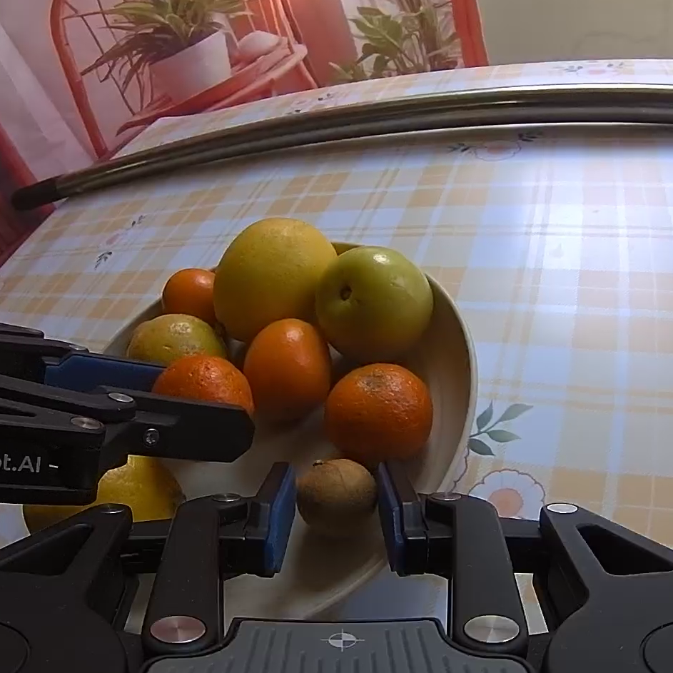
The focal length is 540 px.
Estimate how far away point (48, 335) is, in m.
0.360
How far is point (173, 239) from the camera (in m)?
0.387
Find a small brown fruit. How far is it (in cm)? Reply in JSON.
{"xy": [338, 489], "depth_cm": 13.6}
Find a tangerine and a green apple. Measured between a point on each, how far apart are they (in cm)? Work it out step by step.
Tangerine: pixel (378, 411), depth: about 17.4 cm
Green apple: pixel (374, 298), depth: about 19.6 cm
Gap in the image plane: about 3.9 cm
Depth gap = 19.6 - 17.4 = 2.2 cm
Total distance = sqrt(gap in the image plane^2 + depth gap^2) = sqrt(3.9^2 + 2.2^2) = 4.5 cm
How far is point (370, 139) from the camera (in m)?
0.390
